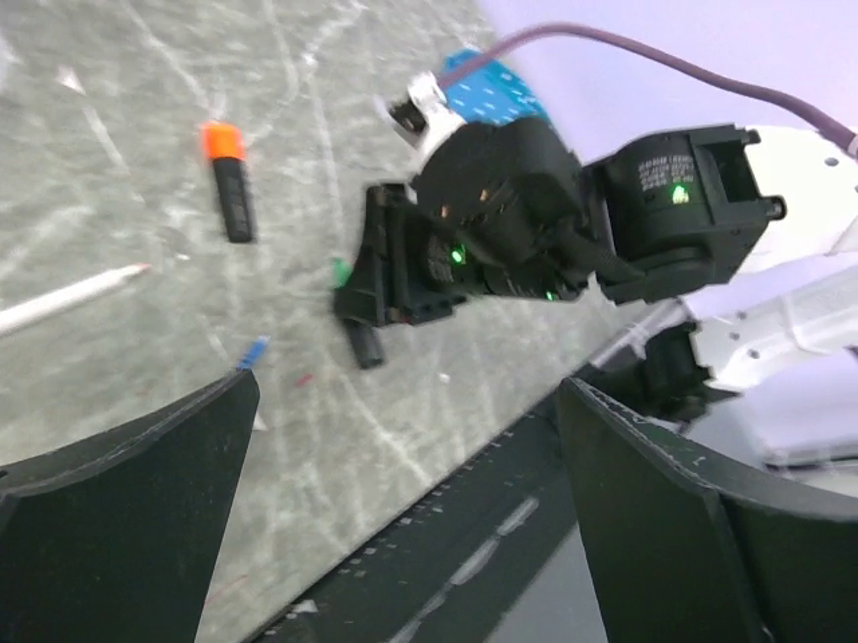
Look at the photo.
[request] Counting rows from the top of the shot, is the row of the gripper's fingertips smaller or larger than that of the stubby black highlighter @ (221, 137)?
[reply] larger
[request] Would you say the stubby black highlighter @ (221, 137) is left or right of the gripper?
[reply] left
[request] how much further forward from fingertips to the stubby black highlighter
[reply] about 31.4 cm
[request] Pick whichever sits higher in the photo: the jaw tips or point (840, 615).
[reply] the jaw tips
